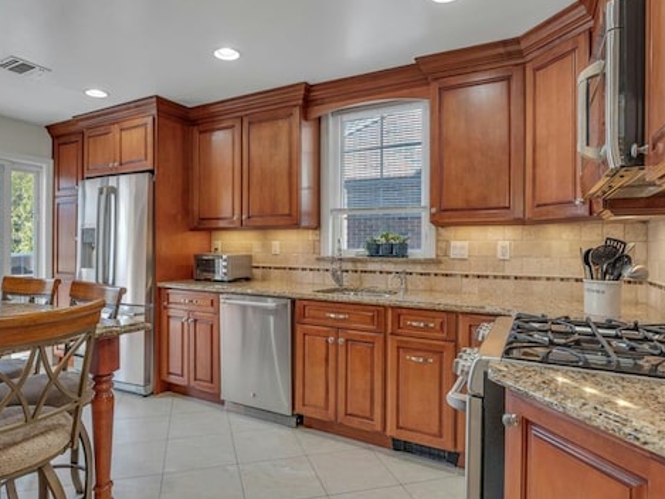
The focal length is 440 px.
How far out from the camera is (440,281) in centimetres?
314

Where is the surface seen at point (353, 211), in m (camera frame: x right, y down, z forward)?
(0.16, -0.29, 3.46)

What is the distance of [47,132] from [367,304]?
382cm

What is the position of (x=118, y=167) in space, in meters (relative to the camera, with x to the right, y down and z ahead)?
(-1.88, -0.71, 3.75)

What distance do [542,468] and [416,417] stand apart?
4.96 feet

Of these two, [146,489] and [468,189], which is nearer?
[146,489]

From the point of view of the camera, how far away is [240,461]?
2481mm

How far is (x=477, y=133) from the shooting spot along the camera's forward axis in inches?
108

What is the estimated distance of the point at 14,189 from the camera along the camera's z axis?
4159mm

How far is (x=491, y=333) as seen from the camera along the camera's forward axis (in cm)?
171

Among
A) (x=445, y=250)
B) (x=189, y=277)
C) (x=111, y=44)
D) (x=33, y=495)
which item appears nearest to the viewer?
(x=33, y=495)

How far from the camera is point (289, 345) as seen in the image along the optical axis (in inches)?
117

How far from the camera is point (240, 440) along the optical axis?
276 centimetres

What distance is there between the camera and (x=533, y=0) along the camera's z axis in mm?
2184

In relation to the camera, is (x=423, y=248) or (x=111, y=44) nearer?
(x=111, y=44)

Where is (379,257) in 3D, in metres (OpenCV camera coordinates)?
(0.33, 0.06, 3.23)

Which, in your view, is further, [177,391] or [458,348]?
[177,391]

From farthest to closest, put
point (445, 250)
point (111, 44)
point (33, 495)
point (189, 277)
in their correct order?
1. point (189, 277)
2. point (445, 250)
3. point (111, 44)
4. point (33, 495)

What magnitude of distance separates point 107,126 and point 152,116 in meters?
0.60

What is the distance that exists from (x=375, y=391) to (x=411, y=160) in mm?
1657

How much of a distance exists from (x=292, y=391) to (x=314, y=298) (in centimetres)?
67

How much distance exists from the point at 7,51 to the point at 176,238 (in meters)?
1.74

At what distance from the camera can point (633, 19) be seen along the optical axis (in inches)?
46.1
